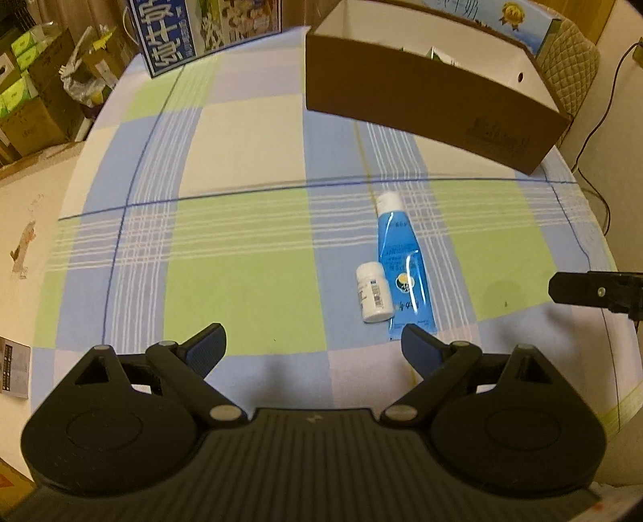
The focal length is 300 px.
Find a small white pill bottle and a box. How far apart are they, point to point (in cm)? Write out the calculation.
Small white pill bottle: at (373, 292), depth ≈ 24.2 cm
Box: at (177, 31), depth ≈ 37.4 cm
Gap across the image ≈ 51.0 cm
Depth gap = 37.4 - 24.2 = 13.2 cm
Distance = sqrt(gap across the image^2 + depth gap^2) = sqrt(51.0^2 + 13.2^2) = 52.7 cm
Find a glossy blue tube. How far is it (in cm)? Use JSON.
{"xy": [400, 256], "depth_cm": 27.3}
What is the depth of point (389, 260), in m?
0.274
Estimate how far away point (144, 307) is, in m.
0.257
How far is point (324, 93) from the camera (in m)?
0.347
